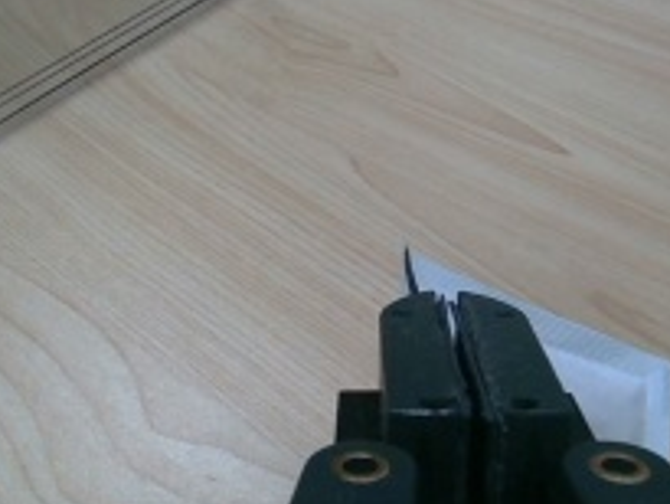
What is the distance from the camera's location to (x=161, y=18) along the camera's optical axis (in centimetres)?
29.0

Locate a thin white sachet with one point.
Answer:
(606, 371)

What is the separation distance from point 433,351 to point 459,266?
125 millimetres

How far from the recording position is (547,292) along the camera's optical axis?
0.678 feet

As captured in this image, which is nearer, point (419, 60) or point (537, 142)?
point (537, 142)

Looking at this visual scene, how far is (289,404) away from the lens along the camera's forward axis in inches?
7.20

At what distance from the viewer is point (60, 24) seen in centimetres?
29.3

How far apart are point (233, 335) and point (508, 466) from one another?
131mm

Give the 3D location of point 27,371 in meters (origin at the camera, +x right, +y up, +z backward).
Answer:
(-0.080, -0.032, -0.190)

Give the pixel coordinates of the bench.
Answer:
(99, 342)

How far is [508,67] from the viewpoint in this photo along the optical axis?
27.9 cm

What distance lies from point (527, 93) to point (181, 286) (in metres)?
0.148

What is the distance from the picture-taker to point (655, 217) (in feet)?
0.742

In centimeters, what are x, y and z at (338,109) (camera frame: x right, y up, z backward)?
(0.2, 5.1, -26.1)

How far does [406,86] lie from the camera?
27.0cm

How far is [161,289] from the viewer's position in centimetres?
20.7

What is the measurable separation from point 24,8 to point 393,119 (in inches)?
6.25

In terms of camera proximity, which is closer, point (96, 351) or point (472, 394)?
point (472, 394)

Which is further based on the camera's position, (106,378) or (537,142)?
(537,142)
